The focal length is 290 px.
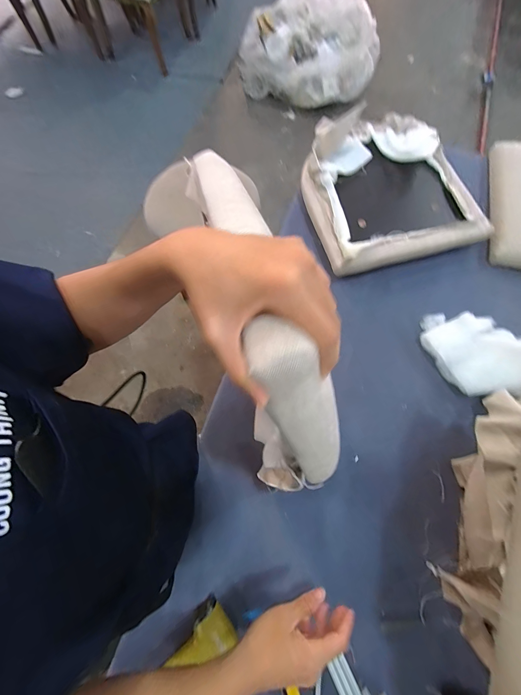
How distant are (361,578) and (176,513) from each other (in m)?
0.42

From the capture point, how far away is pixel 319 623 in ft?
1.39

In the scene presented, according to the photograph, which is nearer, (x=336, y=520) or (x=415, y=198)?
(x=336, y=520)

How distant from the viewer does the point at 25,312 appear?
0.24 metres

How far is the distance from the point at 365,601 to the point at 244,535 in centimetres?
26.7

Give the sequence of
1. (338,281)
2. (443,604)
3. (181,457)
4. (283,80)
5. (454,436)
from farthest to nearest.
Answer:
1. (283,80)
2. (338,281)
3. (454,436)
4. (443,604)
5. (181,457)

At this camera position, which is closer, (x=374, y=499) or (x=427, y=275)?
(x=374, y=499)

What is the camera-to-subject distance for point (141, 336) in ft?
5.31

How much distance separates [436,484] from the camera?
634mm

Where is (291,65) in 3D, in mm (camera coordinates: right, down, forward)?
(222, -1982, 2063)

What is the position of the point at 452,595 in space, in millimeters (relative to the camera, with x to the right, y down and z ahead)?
(328, 423, 500)

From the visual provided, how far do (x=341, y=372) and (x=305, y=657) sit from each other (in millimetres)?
507

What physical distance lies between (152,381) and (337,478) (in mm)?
1118

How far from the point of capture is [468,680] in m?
0.52

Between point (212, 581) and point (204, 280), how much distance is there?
63.7 centimetres

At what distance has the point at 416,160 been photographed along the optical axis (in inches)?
32.86

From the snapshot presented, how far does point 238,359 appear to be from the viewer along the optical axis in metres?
0.20

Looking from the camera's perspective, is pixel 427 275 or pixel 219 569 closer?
pixel 219 569

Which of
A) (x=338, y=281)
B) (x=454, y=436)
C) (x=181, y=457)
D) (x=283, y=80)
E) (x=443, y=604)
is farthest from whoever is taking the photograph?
(x=283, y=80)

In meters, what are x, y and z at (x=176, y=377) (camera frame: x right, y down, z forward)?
(-0.431, 0.151, 1.505)

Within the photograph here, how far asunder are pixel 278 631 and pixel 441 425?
54.2cm

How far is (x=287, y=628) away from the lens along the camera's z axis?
0.36m

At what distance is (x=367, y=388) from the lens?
72.3cm
